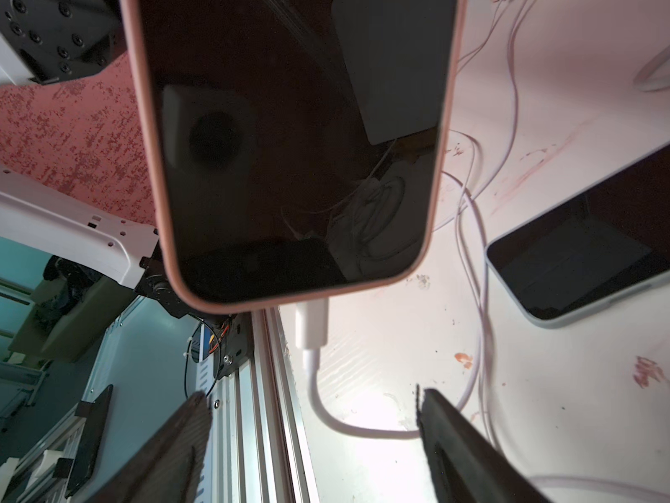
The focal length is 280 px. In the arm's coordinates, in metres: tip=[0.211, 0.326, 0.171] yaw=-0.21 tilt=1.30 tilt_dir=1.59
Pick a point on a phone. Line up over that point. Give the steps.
Phone: at (630, 234)
Going straight down, the gripper lands at: (460, 469)
Error right in the picture ~ 0.144 m
Error up in the picture ~ 0.101 m
Picture right, in the arm's axes = (cos(yaw), sin(yaw)) = (cos(-0.21), sin(-0.21)) = (0.978, -0.208)
Picture up, in the arm's axes = (-sin(yaw), cos(yaw)) = (0.208, 0.978)
Move = error right * picture right + error up * picture up = 0.144 * (0.978, -0.208) + 0.101 * (0.208, 0.978) = (0.162, 0.069) m
Target = tip + move = (0.211, 0.326) + (0.162, 0.069) = (0.373, 0.395) m
Distance to move = sqrt(0.162**2 + 0.069**2) = 0.176 m
Lined up before moving (within 0.02 m)? 0.176 >= 0.02, so no
